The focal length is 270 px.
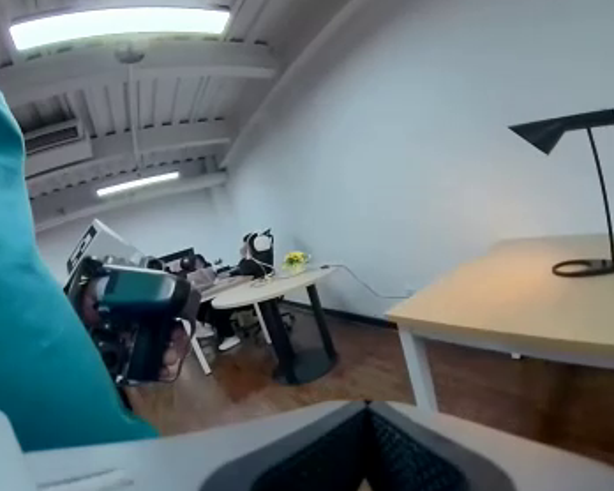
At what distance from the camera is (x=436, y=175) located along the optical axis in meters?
1.748

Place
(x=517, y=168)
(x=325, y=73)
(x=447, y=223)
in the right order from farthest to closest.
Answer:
(x=325, y=73) > (x=447, y=223) > (x=517, y=168)

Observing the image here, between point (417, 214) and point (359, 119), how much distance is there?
1.041 meters

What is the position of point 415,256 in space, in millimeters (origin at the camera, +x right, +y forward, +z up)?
(883, 2050, -86)

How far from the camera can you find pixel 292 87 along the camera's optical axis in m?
3.093

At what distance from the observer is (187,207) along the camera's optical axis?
568.4 centimetres

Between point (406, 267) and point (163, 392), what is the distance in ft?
8.988

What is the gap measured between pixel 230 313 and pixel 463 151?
335.8cm

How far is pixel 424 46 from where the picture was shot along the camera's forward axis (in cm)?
160.0

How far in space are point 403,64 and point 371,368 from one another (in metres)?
2.390

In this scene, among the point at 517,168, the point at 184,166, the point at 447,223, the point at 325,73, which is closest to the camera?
the point at 517,168

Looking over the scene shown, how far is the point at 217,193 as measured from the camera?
5971mm

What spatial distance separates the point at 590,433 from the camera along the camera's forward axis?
56.8 centimetres

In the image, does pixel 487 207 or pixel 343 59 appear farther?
pixel 343 59

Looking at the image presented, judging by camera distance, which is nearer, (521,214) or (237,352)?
(521,214)

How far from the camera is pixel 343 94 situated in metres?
2.403

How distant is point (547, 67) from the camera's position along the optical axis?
3.066 ft

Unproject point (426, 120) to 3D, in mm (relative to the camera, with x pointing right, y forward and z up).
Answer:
(824, 1732, 935)

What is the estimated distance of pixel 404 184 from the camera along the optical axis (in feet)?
6.586

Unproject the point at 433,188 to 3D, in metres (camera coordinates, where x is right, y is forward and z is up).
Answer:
(0.908, 1.794, 0.443)

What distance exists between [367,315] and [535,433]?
2.009 meters

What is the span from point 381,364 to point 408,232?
3.599 feet
